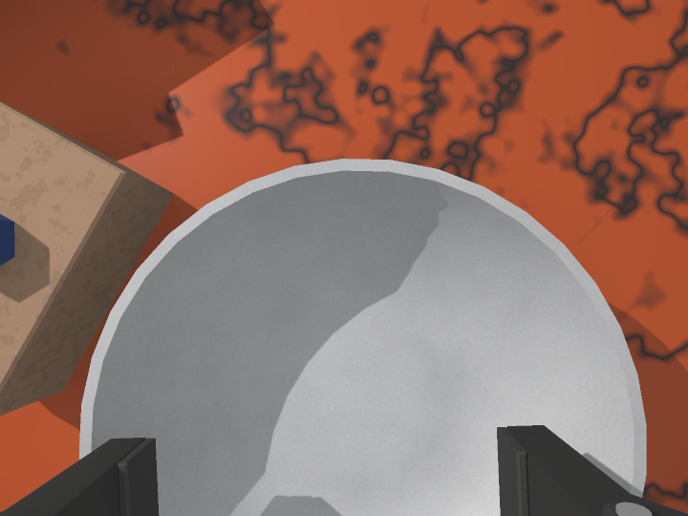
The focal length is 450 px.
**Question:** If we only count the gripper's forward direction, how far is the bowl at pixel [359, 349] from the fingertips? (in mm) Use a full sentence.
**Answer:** The axial distance from the jaws to the bowl is 34 millimeters.

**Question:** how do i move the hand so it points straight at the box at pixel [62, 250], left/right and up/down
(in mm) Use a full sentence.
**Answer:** Aiming the tool tip at the box without moving forward requires 69 millimeters left and 55 millimeters up.

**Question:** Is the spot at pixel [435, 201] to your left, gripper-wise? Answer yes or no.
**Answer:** no

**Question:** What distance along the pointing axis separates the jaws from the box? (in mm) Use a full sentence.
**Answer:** The approach depth from the fingertips to the box is about 6 millimeters.

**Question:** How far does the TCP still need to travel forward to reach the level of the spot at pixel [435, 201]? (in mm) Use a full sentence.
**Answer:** In the gripper's forward direction, the gap from the tips to the spot at pixel [435, 201] measures 11 millimeters.

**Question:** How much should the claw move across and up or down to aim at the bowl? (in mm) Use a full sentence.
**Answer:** The end effector points straight at the bowl after shifting 8 millimeters right and 24 millimeters up.

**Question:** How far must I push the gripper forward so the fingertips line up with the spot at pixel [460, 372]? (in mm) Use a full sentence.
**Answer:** The along-axis distance from the fingertips to the spot at pixel [460, 372] works out to 34 millimeters.

